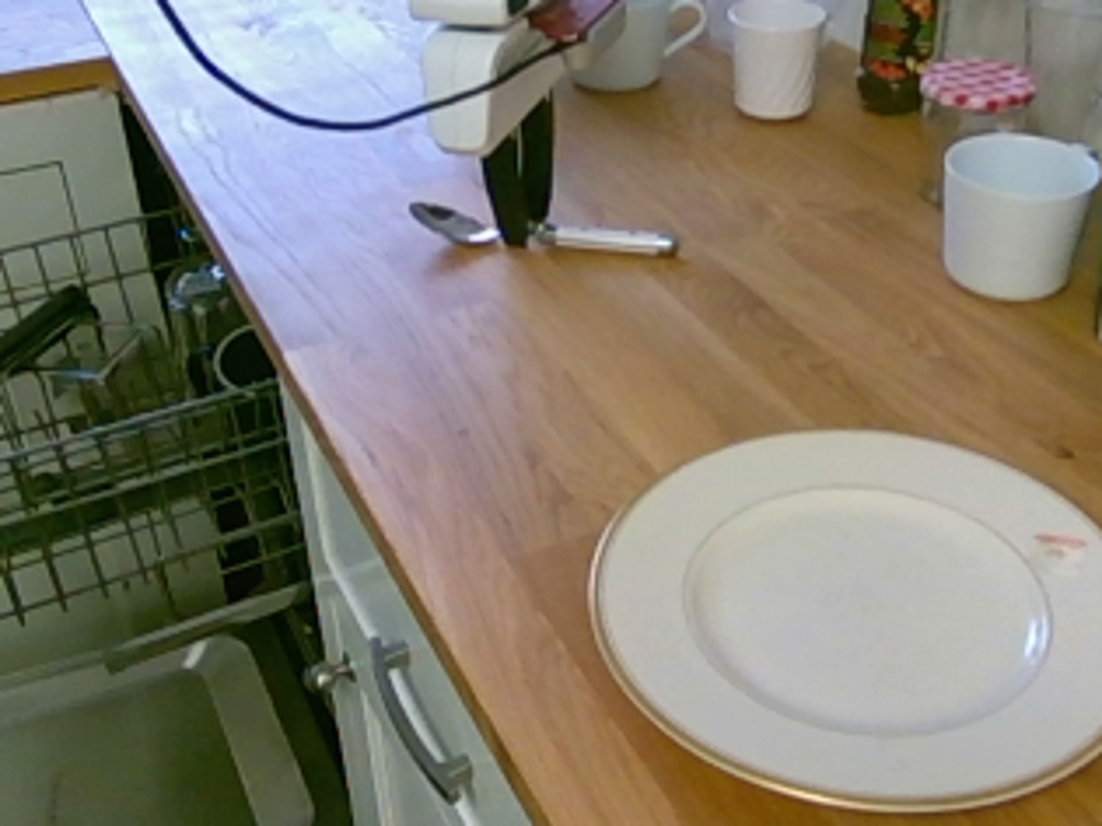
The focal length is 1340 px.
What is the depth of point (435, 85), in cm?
82.5
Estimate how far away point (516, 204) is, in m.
0.921
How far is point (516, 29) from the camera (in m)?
0.834
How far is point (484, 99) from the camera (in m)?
0.820
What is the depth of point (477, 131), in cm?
82.9
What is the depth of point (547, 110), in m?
0.950
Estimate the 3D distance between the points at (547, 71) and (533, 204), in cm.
11.1
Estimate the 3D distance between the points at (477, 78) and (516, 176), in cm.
10.5
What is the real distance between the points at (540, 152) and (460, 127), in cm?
14.3
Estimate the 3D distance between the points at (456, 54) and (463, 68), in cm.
0.9
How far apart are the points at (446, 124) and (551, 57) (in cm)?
12.4
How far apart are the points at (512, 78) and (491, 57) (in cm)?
5.1
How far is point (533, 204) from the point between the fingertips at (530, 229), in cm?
2.7
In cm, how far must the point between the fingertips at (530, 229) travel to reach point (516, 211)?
5.0
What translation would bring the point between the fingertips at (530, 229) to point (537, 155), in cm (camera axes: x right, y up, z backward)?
0.5, 5.3, 0.4
